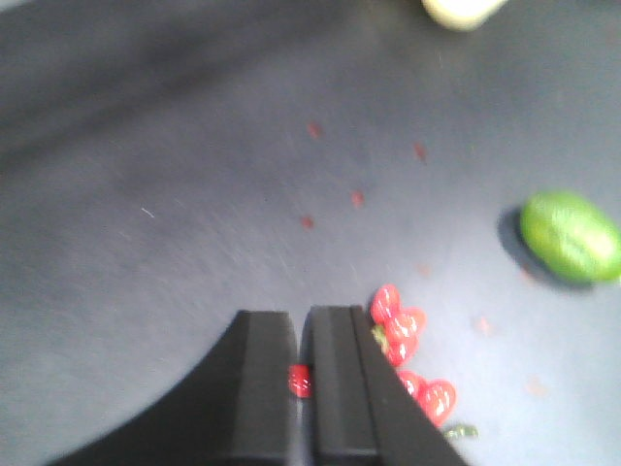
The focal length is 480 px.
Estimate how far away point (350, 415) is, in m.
0.077
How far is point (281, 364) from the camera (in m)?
0.089
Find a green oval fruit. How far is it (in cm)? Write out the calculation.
Pixel: (568, 232)
Opposite edges: (570, 192), (570, 280)
Span in the image = 280 − 192 = 88 px
Real span ≈ 6.4 cm
Depth = focal length × real span ÷ span in the image = 480 × 6.4 ÷ 88 = 34.9 cm
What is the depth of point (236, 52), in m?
0.454
